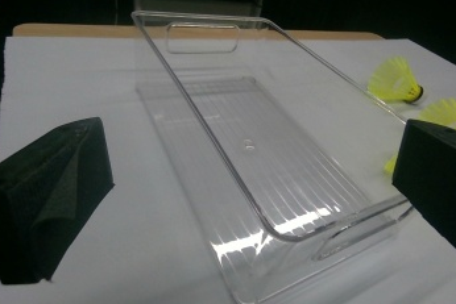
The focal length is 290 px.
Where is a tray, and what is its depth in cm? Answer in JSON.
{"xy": [280, 137], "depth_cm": 29.6}
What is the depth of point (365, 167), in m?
0.286
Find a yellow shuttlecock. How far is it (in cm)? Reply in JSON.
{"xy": [394, 86], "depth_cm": 41.0}
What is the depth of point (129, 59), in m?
0.357
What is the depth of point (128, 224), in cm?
18.7
